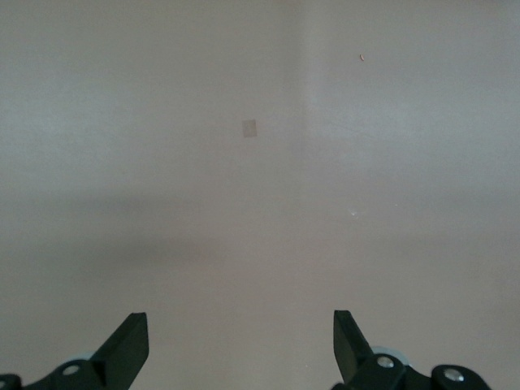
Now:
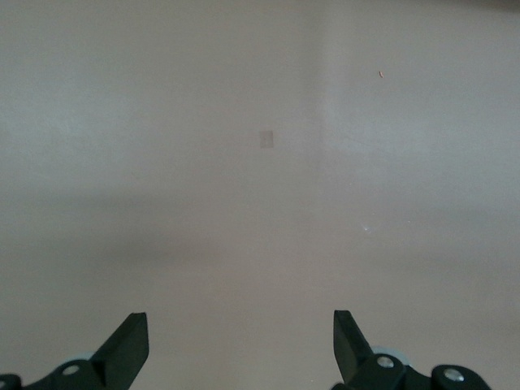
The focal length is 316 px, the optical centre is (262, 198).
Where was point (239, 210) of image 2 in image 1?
[226, 201]
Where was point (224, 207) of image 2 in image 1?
[211, 198]
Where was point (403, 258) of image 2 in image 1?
[392, 242]
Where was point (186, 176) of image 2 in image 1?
[171, 169]
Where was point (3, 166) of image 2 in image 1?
out of view
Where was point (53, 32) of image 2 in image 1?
[29, 29]
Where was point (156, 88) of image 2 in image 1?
[136, 82]
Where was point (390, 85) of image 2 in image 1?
[371, 68]
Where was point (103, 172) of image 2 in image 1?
[89, 168]
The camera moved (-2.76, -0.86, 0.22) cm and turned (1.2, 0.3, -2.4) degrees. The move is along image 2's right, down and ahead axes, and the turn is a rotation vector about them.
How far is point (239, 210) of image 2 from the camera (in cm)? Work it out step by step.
Match in image 1: (226, 201)
Lens distortion: small
With the camera's turn undone = (226, 201) rotated by (-1.2, -0.3, 2.4) degrees = (224, 206)
Shift in x = 224 - 239 = -15 px
Pixels from centre = 224 - 262 = -38 px
Depth = (focal length × move right - pixels from centre × move ahead) / shift = (316 × (-2.76) - (-38) × 0.22) / (-15) = (-872.16 - (-8.36)) / (-15) = -863.8 / (-15) = 57.6 cm
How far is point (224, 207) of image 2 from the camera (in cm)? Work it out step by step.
Match in image 1: (211, 198)
Lens distortion: small
With the camera's turn undone = (211, 198) rotated by (-1.2, -0.3, 2.4) degrees = (209, 202)
Shift in x = 209 - 224 = -15 px
Pixels from centre = 209 - 262 = -53 px
Depth = (focal length × move right - pixels from centre × move ahead) / shift = (316 × (-2.76) - (-53) × 0.22) / (-15) = (-872.16 - (-11.66)) / (-15) = -860.5 / (-15) = 57.4 cm
